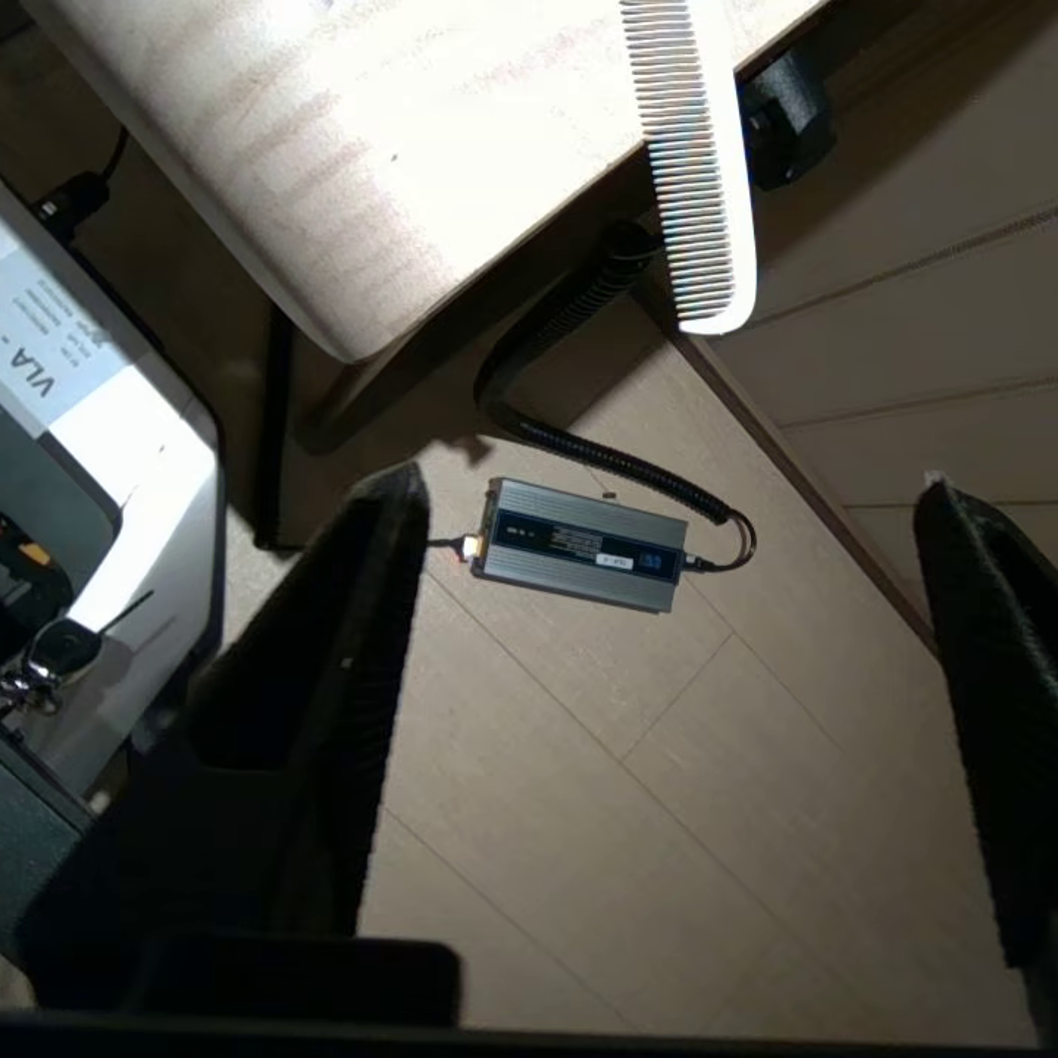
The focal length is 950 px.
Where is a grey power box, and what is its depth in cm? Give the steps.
Position in the image: (573, 545)
Opposite edges: (482, 525), (681, 571)
Size in the image = √((681 − 482)² + (571 − 525)²) = 204 px
Physical size ≈ 22.6 cm
Distance = focal length × physical size ÷ size in the image = 950 × 22.6 ÷ 204 = 105.2 cm
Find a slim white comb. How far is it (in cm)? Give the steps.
Position in the image: (679, 53)
Opposite edges: (652, 170), (744, 155)
Size in the image = √((744 − 652)² + (170 − 155)²) = 93 px
Physical size ≈ 2.4 cm
Distance = focal length × physical size ÷ size in the image = 950 × 2.4 ÷ 93 = 24.5 cm
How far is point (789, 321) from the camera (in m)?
0.857
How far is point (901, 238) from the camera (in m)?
0.668
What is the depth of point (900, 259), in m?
0.683
